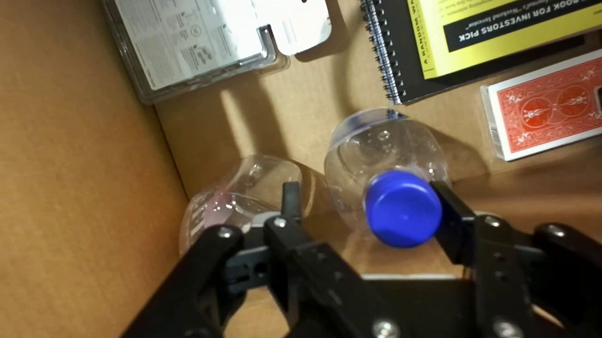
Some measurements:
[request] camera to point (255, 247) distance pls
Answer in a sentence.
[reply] Point (255, 247) appears at a camera distance of 11.7 cm.
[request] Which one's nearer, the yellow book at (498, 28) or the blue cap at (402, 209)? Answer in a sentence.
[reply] The yellow book at (498, 28) and the blue cap at (402, 209) differ in depth, and the closer of them is the blue cap.
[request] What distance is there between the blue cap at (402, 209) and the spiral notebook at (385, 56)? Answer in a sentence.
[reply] The actual distance between the blue cap at (402, 209) and the spiral notebook at (385, 56) is close to 17.8 cm.
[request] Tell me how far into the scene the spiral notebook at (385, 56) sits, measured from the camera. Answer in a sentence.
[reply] The spiral notebook at (385, 56) is at a depth of 27.6 cm.
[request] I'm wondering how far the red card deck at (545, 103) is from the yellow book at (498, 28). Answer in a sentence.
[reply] The estimated distance from the red card deck at (545, 103) to the yellow book at (498, 28) is 7.8 cm.
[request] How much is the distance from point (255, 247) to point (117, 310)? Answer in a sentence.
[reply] The Euclidean distance from point (255, 247) to point (117, 310) measures 15.0 cm.
